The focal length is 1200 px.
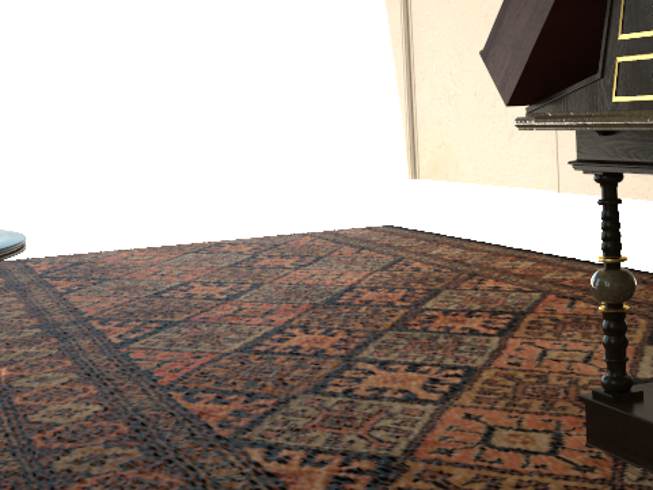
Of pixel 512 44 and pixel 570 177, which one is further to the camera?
pixel 570 177

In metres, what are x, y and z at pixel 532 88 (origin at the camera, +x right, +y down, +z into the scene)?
(0.71, -0.54, 4.09)

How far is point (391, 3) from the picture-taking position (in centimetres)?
2017

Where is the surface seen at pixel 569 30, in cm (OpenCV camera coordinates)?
(80, -71, 389)

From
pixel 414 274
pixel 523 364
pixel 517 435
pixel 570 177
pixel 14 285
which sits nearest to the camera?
pixel 517 435

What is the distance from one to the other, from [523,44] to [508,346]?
2349mm

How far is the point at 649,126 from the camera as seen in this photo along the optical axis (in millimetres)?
3461

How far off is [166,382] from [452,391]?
1.39 meters

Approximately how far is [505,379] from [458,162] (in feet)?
44.1

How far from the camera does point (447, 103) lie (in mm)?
18712

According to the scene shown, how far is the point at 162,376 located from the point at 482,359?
1.52 m

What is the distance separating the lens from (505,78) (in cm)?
411

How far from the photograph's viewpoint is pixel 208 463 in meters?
4.34

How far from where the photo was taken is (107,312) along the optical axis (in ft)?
25.5

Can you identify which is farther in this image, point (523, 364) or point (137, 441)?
point (523, 364)

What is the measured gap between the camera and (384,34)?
20564mm

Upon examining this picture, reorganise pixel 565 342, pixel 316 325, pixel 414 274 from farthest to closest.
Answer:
pixel 414 274
pixel 316 325
pixel 565 342

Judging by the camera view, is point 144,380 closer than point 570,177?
Yes

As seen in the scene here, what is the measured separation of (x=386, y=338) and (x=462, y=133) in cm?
1226

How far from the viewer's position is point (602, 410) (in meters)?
4.12

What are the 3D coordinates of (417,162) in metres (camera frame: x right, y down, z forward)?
(1.52, -1.38, 19.96)

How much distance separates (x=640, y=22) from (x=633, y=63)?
0.42ft

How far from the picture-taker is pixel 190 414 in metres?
5.04
